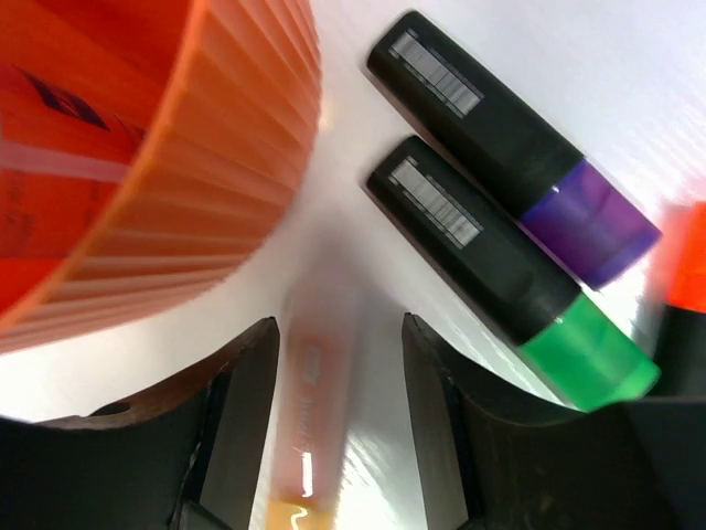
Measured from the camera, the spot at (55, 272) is 6.8cm away.
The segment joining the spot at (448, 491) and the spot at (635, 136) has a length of 12.5cm.
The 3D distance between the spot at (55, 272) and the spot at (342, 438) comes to 11.5cm.
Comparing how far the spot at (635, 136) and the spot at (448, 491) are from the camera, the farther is the spot at (635, 136).
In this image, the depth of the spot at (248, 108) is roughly 8.4cm.
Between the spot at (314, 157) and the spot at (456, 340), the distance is 8.1cm.
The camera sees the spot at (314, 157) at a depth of 15.5cm.
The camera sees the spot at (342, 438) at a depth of 15.6cm.
